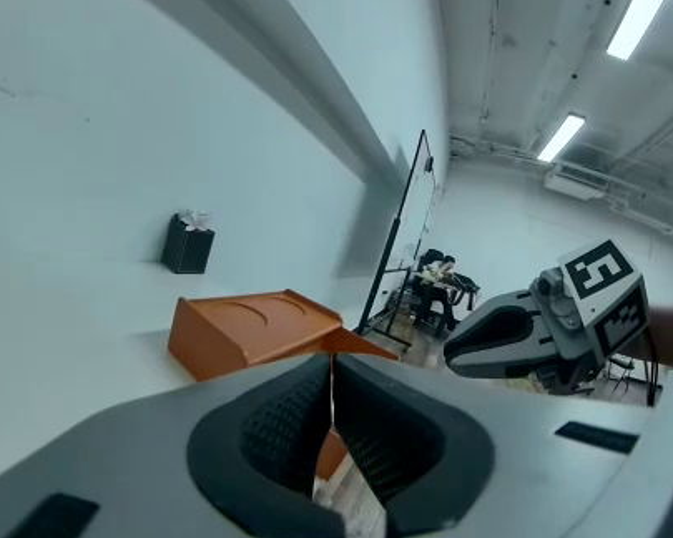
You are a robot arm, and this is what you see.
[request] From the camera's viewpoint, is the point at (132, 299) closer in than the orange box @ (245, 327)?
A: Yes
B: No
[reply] B
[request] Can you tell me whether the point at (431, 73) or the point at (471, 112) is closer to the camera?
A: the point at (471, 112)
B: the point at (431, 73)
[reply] B
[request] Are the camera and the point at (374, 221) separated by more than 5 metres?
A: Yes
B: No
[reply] B
